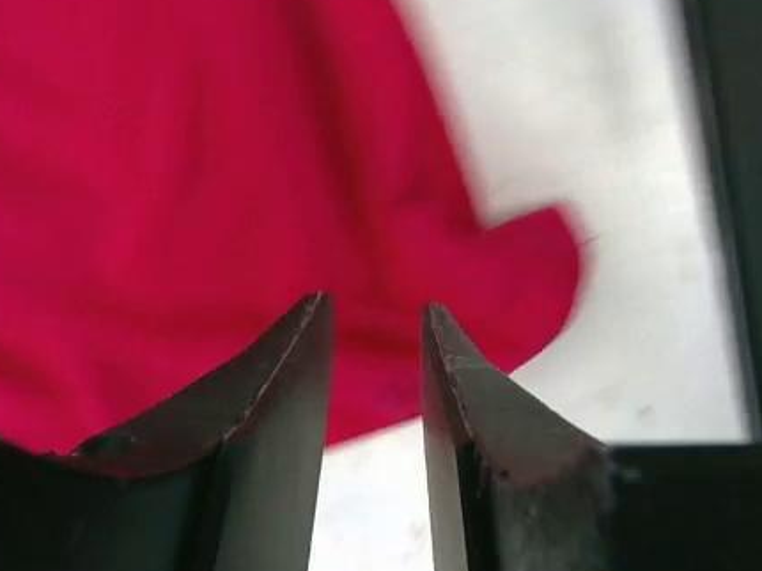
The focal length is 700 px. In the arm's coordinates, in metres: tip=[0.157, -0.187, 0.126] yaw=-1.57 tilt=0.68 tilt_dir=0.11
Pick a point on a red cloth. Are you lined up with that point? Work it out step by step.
Red cloth: pixel (135, 112)
Spot straight below the gripper: (414, 217)
Error right in the picture ≈ -0.103 m
Error up in the picture ≈ 0.038 m
Picture right, in the arm's axes = (cos(yaw), sin(yaw)) = (cos(-1.57), sin(-1.57)) = (0.001, -1.000)
Picture up, in the arm's axes = (-sin(yaw), cos(yaw)) = (1.000, 0.001)
Move = error right × picture right + error up × picture up = -0.103 × (0.001, -1.000) + 0.038 × (1.000, 0.001) = (0.038, 0.103) m
Goal = tip + move = (0.157, -0.187) + (0.038, 0.103) = (0.195, -0.084) m
Length of the move = √(0.038² + 0.103²) = 0.110 m
Lined up (within 0.02 m)? 0.110 ≥ 0.02, so no
